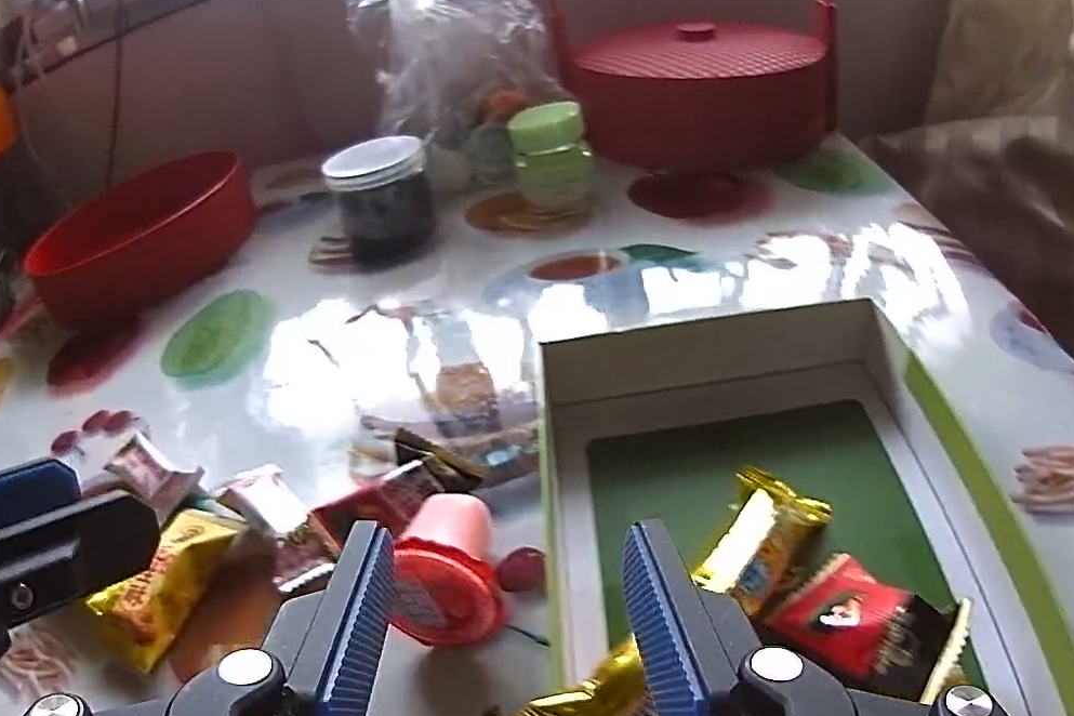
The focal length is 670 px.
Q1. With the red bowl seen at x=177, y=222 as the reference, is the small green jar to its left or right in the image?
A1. Right.

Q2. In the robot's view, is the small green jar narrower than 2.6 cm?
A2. No.

